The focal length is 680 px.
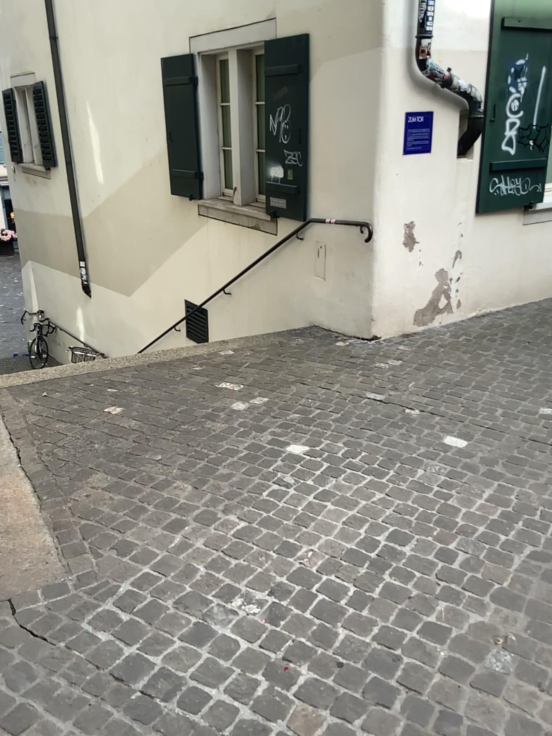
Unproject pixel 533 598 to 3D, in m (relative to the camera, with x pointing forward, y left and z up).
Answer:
(2.36, -0.89, -0.80)

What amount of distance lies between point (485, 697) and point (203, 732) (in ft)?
2.64

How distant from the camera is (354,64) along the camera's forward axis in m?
4.95

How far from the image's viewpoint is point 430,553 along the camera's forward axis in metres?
2.60

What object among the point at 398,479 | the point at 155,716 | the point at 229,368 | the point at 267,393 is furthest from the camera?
the point at 229,368

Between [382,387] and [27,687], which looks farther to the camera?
[382,387]

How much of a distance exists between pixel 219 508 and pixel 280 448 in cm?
64

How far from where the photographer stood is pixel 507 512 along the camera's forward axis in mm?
2887

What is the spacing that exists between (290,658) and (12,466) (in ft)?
6.14

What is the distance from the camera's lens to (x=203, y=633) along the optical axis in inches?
84.9

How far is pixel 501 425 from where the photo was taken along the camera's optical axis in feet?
12.1

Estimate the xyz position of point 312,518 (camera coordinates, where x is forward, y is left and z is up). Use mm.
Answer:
(2830, -152, -627)

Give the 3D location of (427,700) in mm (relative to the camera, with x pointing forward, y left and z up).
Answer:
(1926, -429, -943)

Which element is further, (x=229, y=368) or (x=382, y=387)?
(x=229, y=368)

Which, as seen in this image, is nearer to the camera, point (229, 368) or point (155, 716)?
point (155, 716)

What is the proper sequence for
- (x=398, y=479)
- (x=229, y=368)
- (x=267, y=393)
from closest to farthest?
1. (x=398, y=479)
2. (x=267, y=393)
3. (x=229, y=368)

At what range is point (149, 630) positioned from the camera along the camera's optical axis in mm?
2170

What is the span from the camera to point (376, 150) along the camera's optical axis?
482 cm

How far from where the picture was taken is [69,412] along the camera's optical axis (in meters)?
3.94

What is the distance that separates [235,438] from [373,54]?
117 inches

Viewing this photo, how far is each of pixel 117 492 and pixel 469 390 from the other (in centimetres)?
222

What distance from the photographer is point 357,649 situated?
210 cm

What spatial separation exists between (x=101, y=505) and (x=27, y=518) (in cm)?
31
